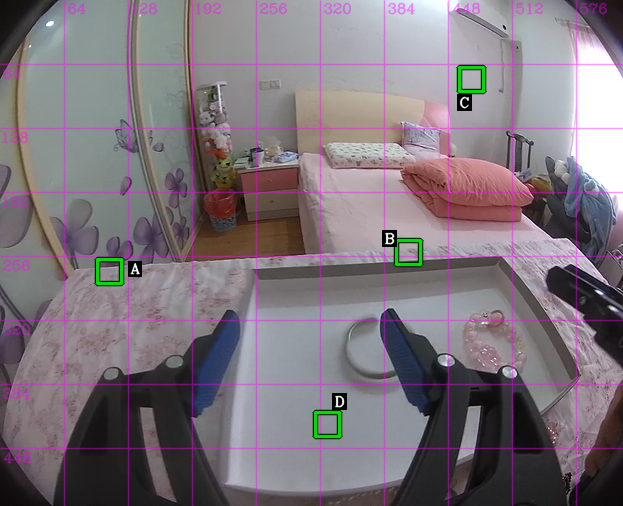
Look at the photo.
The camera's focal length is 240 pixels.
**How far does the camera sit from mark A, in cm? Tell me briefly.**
30.0 cm or so.

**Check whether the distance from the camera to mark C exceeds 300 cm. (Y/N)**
N

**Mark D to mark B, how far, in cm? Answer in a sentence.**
The distance is about 25.5 cm.

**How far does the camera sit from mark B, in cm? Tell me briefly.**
32.4 cm from the camera.

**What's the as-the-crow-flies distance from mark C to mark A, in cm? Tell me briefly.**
Best guess: 304.0 cm.

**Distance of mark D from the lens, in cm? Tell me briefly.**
Somewhere near 14.7 cm.

